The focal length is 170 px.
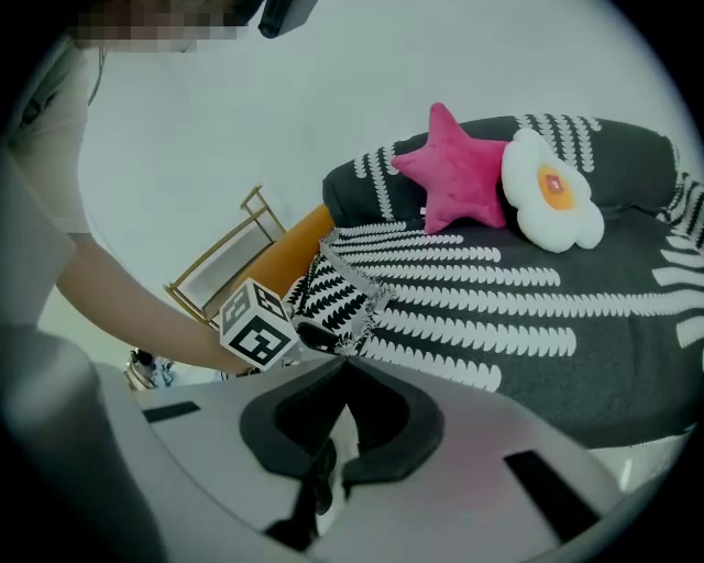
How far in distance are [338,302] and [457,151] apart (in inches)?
19.12

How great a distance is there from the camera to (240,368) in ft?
0.643

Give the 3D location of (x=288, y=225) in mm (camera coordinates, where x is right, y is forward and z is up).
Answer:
(-442, 1137, 357)

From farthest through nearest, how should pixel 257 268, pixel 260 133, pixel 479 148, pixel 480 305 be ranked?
1. pixel 260 133
2. pixel 257 268
3. pixel 479 148
4. pixel 480 305

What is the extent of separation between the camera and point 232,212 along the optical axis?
96.7 cm

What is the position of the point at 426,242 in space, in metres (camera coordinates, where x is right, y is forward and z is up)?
(0.219, 0.450, 0.095)

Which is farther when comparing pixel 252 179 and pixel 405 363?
pixel 252 179

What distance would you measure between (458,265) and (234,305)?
418 millimetres

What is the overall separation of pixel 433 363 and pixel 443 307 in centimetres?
10.6

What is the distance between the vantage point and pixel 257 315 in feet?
0.512

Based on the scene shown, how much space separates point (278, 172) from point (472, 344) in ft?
3.760

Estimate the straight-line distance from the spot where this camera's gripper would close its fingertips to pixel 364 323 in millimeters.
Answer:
239

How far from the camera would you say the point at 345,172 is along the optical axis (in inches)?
25.79

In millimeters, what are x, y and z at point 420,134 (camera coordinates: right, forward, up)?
(248, 456, 494)

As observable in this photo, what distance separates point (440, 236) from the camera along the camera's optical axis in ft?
1.439

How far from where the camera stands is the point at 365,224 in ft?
2.352

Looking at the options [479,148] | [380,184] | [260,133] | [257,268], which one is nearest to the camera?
[479,148]

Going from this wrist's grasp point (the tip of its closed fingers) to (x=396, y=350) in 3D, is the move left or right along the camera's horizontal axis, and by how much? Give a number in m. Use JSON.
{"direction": "right", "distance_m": 0.092}

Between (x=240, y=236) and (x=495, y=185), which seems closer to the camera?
(x=495, y=185)

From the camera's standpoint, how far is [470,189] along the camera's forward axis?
0.340m

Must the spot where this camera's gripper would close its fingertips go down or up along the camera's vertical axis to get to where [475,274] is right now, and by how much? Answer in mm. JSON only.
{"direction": "up", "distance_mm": 55}

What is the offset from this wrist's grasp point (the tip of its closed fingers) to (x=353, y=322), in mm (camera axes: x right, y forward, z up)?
(15, 251, -51)

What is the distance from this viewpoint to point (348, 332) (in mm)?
353

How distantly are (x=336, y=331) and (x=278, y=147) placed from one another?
96.7 cm

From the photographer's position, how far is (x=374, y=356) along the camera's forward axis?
0.972 feet

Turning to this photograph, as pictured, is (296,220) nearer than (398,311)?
No

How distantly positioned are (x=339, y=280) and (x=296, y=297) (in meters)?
0.163
